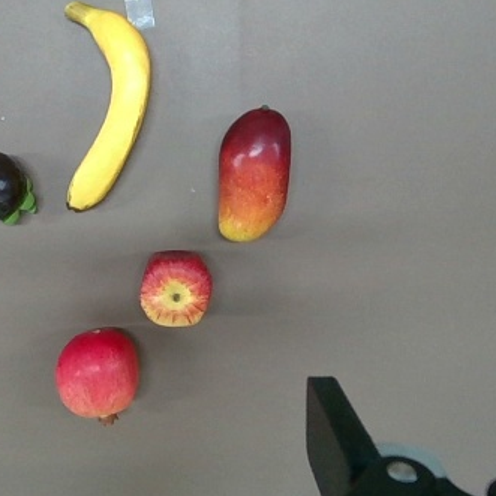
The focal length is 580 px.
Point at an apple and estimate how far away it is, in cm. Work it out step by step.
Position in the image: (177, 289)
Endpoints: (176, 252), (176, 327)
Size in pixels = 327 - 252 = 75 px
True size ≈ 6.5 cm
Distance from the camera = focal length · true size / size in pixels = 580 · 6.5 / 75 = 50.3 cm
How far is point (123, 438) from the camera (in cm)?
58.7
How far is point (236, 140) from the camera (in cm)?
50.3
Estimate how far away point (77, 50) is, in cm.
54.3
